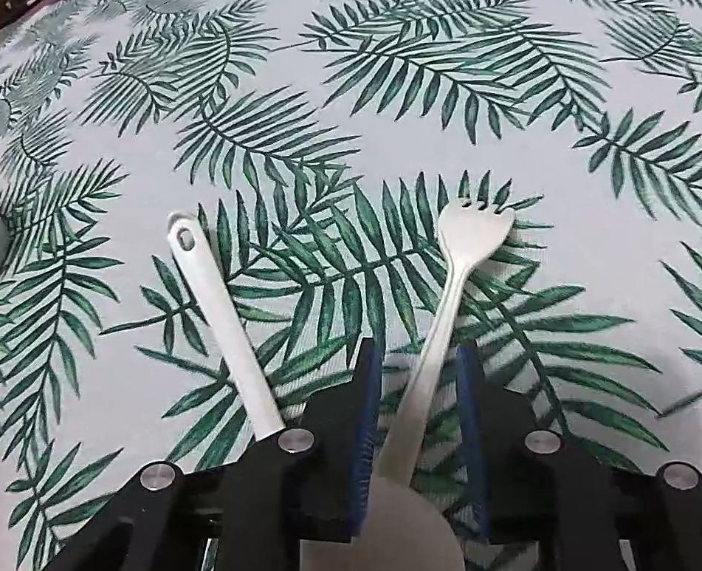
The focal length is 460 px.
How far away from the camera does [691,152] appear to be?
16.9cm

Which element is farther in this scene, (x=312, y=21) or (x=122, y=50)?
(x=122, y=50)

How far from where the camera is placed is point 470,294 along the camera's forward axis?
0.506 feet

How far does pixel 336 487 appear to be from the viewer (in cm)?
7.4

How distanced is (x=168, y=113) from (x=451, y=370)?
228 millimetres

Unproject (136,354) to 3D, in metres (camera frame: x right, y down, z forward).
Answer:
(-0.086, 0.029, 0.165)

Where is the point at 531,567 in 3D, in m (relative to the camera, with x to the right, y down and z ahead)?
(0.047, 0.082, 0.104)

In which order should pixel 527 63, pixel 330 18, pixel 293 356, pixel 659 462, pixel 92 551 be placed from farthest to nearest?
pixel 330 18 > pixel 527 63 > pixel 293 356 > pixel 659 462 > pixel 92 551

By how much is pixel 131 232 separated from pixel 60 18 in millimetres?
585

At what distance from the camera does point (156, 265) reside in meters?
0.186

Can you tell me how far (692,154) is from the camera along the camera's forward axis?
169 millimetres

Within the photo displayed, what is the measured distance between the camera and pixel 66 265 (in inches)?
7.87

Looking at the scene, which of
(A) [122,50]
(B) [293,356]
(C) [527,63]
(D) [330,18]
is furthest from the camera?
(A) [122,50]

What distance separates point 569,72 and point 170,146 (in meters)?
0.228

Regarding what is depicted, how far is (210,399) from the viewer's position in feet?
0.493

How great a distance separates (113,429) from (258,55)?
0.240 meters

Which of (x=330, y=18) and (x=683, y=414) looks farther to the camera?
(x=330, y=18)

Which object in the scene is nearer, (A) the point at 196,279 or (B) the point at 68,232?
(A) the point at 196,279

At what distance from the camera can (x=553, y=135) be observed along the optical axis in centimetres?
18.8

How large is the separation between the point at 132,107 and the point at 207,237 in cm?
15.4

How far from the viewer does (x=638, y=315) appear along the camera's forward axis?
13.6 centimetres

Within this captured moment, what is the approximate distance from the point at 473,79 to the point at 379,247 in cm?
12.0

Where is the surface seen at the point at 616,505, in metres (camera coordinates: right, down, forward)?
(0.043, 0.039, 0.061)
